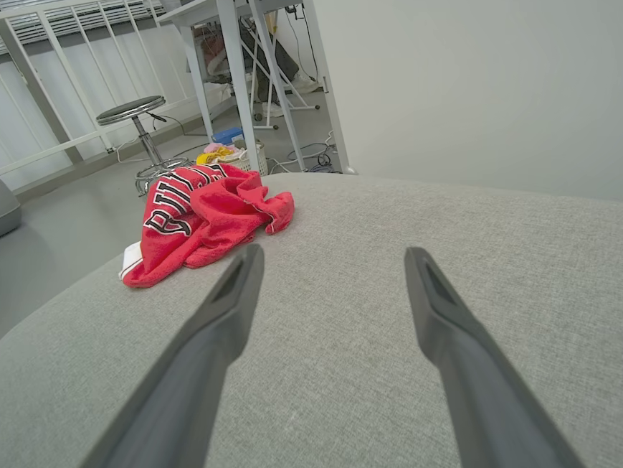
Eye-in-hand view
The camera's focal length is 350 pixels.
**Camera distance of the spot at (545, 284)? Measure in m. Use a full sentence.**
The spot at (545, 284) has a depth from the camera of 0.236m.

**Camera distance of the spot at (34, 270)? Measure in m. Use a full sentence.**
The spot at (34, 270) has a depth from the camera of 1.576m.

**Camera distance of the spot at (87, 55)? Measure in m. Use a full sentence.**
The spot at (87, 55) has a depth from the camera of 2.493m.

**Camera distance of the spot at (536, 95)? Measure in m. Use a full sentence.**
The spot at (536, 95) has a depth from the camera of 0.492m.

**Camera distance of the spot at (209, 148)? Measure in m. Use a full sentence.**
The spot at (209, 148) has a depth from the camera of 1.695m.

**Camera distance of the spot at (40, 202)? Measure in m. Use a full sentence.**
The spot at (40, 202) has a depth from the camera of 2.627m.

